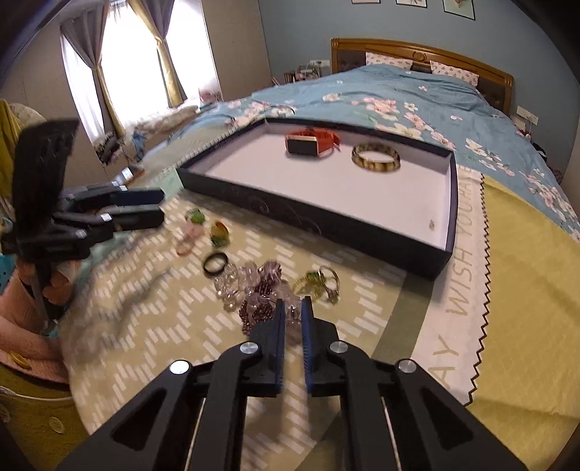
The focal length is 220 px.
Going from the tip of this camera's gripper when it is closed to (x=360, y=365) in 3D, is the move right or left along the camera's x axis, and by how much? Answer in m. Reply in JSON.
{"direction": "right", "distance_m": 0.024}

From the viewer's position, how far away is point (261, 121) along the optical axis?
324 mm

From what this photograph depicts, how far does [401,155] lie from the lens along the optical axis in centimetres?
24.4

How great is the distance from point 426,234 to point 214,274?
17.6cm

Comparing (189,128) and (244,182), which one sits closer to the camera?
(244,182)

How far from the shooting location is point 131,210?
13.8cm

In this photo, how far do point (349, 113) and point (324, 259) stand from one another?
1.720 feet

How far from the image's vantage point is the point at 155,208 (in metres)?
0.151

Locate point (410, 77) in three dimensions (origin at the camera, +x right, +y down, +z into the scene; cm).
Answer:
(92.0, -133.7, 113.2)

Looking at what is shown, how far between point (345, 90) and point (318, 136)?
0.729 m

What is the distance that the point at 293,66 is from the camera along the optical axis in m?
1.999

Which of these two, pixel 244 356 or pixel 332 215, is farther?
pixel 332 215

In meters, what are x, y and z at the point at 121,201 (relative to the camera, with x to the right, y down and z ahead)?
(-0.172, -0.051, 0.174)

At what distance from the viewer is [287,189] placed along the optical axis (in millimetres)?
223

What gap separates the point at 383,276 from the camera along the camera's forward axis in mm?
145

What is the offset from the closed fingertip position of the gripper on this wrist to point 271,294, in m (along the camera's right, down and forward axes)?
(-0.013, -0.008, 0.012)

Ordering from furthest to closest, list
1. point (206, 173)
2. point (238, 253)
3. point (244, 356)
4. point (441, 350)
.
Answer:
point (206, 173) > point (238, 253) > point (441, 350) > point (244, 356)

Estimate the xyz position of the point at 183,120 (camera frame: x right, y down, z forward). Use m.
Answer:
(-1.068, -1.305, 1.754)

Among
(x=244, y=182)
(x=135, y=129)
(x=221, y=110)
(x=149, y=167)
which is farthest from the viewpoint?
(x=135, y=129)

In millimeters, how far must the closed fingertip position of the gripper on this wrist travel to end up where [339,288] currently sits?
37

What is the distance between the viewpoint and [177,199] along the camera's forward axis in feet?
0.806

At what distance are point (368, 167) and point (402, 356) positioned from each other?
0.199 metres

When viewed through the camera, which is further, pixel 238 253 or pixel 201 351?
pixel 238 253

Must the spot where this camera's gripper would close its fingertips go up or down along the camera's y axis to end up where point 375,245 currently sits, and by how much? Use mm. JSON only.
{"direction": "up", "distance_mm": 40}

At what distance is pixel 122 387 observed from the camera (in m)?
0.105

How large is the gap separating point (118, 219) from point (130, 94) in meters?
2.532

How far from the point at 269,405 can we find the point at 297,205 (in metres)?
0.136
